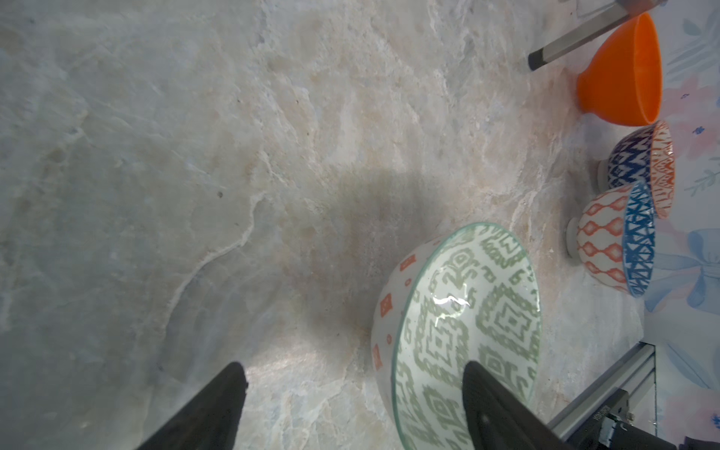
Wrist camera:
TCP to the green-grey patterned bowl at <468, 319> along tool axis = 6.5 cm
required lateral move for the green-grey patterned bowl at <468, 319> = right
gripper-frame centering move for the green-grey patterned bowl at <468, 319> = 7.7 cm right / 4.1 cm down
